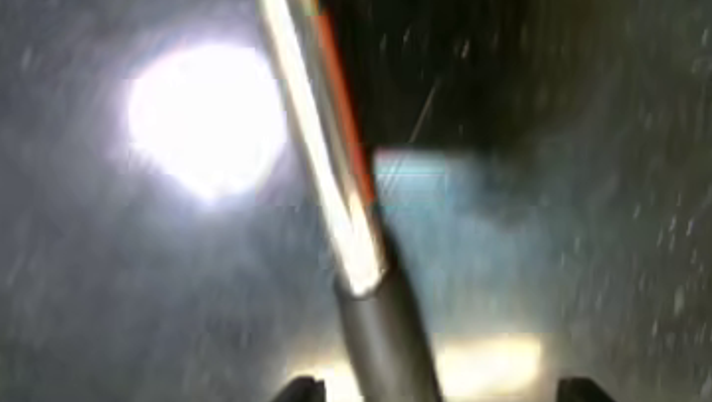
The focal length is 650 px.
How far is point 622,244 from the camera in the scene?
12.6cm

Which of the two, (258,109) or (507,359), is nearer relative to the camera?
(258,109)

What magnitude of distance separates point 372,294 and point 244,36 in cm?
5.7

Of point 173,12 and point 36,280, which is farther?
point 36,280

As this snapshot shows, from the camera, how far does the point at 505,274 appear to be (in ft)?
0.43

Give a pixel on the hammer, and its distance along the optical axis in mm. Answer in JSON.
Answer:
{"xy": [331, 183], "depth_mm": 122}

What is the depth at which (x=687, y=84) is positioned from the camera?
0.11 meters

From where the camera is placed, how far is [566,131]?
0.12m

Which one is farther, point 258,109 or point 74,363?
point 74,363

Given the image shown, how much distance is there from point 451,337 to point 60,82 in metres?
0.09

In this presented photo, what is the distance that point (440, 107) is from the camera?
11.5cm

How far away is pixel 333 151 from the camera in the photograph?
0.392 feet

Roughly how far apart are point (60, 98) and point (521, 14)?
81 millimetres

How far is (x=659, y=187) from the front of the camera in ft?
0.39

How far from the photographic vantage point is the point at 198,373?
150mm

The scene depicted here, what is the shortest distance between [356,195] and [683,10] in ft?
0.22

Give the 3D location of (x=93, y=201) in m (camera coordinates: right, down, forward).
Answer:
(-0.049, 0.000, 0.130)

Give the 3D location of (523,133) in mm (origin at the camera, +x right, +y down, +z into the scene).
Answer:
(31, -12, 117)
